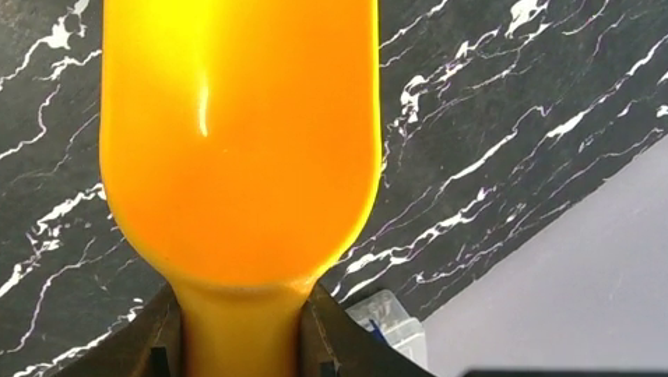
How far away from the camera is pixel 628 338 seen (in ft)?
1.625

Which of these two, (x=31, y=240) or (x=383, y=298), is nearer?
(x=31, y=240)

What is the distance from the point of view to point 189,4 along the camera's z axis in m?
0.113

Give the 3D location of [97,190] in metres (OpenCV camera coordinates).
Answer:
(-0.107, 0.001, 0.263)

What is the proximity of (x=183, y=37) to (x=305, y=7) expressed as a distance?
2.4 centimetres

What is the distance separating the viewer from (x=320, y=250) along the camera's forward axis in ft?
0.385

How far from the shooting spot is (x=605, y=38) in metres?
0.377

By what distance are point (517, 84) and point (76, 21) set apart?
25.1 cm

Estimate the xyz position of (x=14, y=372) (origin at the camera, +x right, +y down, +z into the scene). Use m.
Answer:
(-0.180, 0.103, 0.316)

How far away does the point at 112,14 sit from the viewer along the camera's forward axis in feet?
0.363

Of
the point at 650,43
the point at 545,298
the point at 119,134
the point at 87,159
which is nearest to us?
the point at 119,134

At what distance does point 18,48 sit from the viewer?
20.3 centimetres

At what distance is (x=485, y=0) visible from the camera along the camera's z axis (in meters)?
0.306

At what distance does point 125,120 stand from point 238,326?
1.76 inches

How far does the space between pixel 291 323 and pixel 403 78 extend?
0.218 m

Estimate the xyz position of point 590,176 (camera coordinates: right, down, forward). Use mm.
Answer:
(192, -9, 491)

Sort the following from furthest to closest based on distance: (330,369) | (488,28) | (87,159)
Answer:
(488,28)
(87,159)
(330,369)

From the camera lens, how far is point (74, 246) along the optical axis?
27.8 centimetres

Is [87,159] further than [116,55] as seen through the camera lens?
Yes

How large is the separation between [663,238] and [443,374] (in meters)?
0.207

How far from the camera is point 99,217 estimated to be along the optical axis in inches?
10.75

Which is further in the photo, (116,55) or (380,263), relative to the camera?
(380,263)

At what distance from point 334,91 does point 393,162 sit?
239 mm
